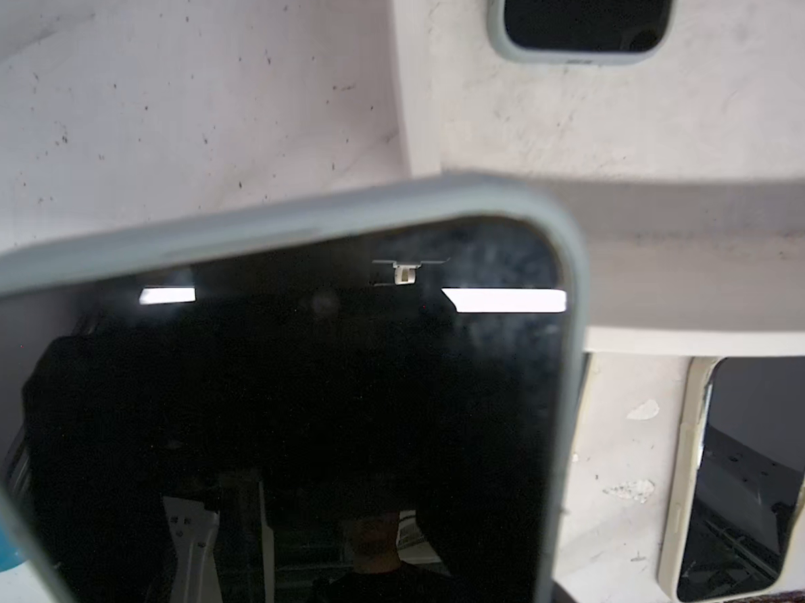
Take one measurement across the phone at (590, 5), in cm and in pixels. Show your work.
Real size ≈ 7.3 cm
Endpoints: (490, 5), (671, 5)
Apparent size = 671 − 490 = 181 px
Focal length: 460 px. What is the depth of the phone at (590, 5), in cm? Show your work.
Depth = focal length × real size / apparent size = 460 × 7.3 / 181 = 18.6 cm
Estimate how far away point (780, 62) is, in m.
0.203
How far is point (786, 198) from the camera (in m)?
0.221
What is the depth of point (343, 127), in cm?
19.1
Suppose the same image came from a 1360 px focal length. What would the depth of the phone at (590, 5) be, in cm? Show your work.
Depth = focal length × real size / apparent size = 1360 × 7.3 / 181 = 54.9 cm
